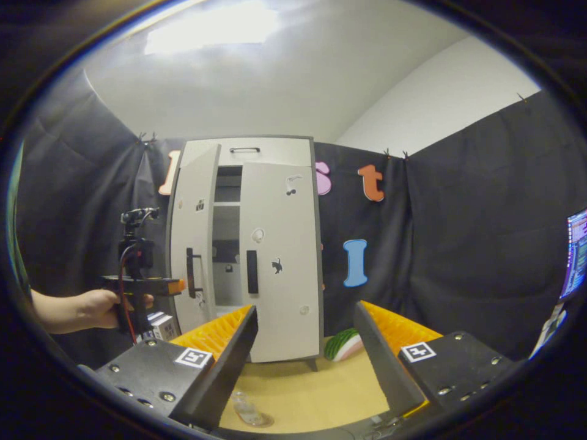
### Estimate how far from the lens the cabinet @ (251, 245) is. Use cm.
60.9 centimetres.

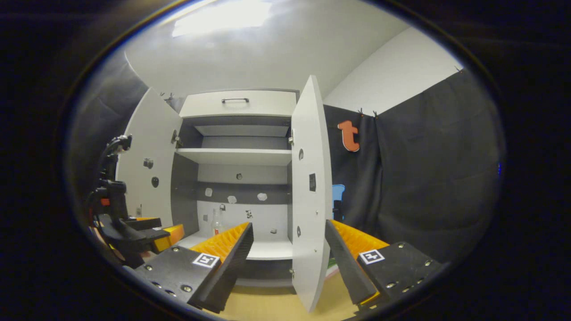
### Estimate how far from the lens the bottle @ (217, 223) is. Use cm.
56.0 centimetres.

